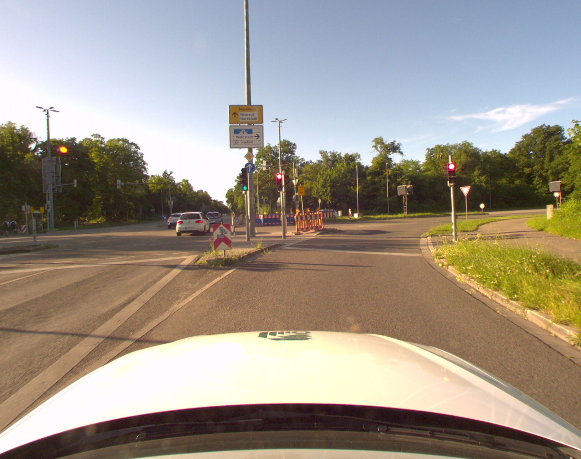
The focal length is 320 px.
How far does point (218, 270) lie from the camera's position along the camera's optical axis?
793 cm

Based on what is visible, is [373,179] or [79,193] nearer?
[79,193]

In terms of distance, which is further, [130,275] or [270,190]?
[270,190]

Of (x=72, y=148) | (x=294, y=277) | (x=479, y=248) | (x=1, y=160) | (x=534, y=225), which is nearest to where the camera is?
(x=294, y=277)

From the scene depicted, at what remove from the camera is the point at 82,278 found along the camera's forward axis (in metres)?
7.25

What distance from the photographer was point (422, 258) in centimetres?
980

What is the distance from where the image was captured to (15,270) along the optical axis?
27.5 ft

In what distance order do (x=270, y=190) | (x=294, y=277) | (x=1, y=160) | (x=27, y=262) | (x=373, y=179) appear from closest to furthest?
(x=294, y=277), (x=27, y=262), (x=1, y=160), (x=373, y=179), (x=270, y=190)

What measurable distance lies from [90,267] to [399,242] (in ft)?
37.8

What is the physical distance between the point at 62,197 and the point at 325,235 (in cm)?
5356

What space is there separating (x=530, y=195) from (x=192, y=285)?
316ft

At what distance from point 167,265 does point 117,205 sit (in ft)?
229

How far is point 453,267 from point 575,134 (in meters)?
9.86

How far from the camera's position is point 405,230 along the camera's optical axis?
1968 centimetres

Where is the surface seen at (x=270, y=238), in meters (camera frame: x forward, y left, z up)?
(15.89, 1.03, -0.44)

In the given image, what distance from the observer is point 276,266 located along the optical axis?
8.43 meters

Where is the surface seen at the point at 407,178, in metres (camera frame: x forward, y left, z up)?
(72.37, -26.40, 11.61)

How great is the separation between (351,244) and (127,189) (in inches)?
3046

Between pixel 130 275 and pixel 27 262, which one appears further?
pixel 27 262

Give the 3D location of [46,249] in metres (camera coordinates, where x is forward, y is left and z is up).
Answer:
(13.49, 10.57, -0.87)

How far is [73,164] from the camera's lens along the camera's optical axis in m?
55.6

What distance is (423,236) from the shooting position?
1627 centimetres

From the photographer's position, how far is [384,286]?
20.8ft
